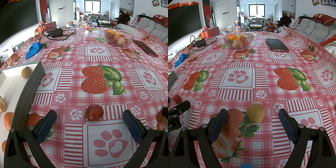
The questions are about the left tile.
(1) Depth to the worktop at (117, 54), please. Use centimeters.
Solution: 21.7 centimeters
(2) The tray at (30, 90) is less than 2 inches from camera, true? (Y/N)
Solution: N
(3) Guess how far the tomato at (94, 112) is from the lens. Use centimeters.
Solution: 9.5 centimeters
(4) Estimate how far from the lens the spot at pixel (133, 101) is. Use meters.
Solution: 0.117 meters
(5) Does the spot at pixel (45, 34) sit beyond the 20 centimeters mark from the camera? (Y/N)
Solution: Y
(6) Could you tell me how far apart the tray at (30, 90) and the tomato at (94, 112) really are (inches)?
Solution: 4.6 inches
